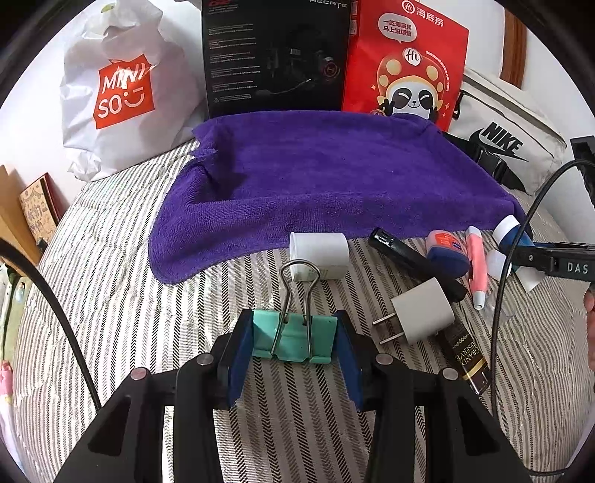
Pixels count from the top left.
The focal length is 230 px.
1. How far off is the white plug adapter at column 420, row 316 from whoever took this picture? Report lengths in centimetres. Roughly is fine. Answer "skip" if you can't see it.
Roughly 10 centimetres from the viewpoint.
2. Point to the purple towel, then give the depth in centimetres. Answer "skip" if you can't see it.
column 316, row 175, 21 centimetres
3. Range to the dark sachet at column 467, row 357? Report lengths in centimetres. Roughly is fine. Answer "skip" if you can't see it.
Somewhere near 10 centimetres.
